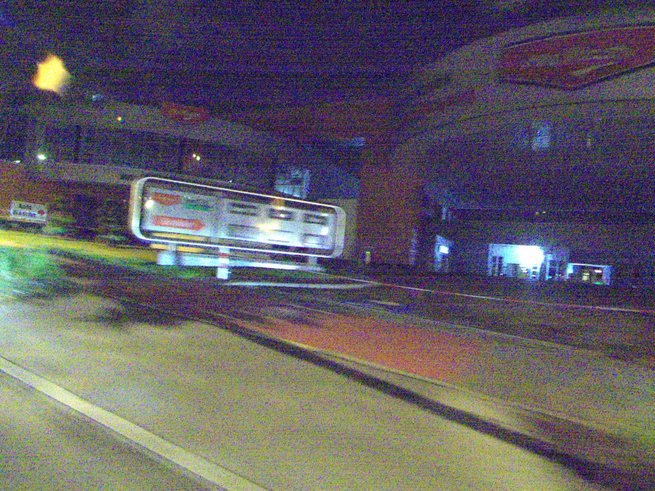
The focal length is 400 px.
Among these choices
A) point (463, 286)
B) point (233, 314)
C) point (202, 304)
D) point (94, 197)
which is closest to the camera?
point (233, 314)

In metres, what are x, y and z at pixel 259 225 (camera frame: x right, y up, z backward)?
(-2.65, 0.76, -15.77)

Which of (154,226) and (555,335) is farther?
(154,226)

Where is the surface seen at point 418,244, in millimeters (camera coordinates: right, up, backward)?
(9959, 89, -44056)

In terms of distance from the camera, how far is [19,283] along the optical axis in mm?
7555

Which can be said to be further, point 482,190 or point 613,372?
point 482,190

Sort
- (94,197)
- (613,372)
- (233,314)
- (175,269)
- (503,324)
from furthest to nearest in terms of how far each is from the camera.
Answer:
(94,197), (175,269), (503,324), (233,314), (613,372)

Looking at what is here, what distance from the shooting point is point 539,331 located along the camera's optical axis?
29.5 feet

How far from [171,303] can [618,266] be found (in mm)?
92802

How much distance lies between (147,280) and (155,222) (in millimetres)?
3924

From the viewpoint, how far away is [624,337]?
902 cm

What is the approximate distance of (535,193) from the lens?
4756 centimetres

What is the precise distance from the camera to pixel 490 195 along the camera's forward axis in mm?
50935

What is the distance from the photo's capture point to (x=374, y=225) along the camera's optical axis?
143 ft

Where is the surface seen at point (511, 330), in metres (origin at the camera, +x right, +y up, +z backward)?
(3.99, -1.79, -8.72)

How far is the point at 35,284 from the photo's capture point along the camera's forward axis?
25.6 feet

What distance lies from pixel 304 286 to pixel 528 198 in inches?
1820

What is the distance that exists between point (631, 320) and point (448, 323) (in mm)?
6509

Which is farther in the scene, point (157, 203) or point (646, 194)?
point (646, 194)

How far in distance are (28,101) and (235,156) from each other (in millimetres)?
34678

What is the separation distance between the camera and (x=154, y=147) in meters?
44.2

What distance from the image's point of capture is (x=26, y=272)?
344 inches

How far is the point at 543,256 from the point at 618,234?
11928 millimetres
